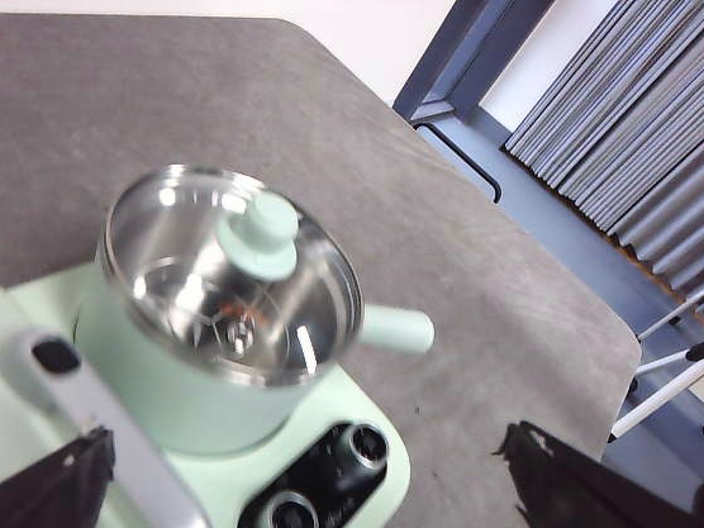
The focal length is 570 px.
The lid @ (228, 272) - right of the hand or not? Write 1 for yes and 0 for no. 0
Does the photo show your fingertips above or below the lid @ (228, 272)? In the photo, the fingertips are below the lid @ (228, 272).
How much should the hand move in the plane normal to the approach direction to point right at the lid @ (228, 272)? Go 46 mm left and 22 mm down.
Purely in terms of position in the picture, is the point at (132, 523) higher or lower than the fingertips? The point at (132, 523) is lower in the picture.
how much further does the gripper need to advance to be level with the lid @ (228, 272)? 193 mm along the approach axis.
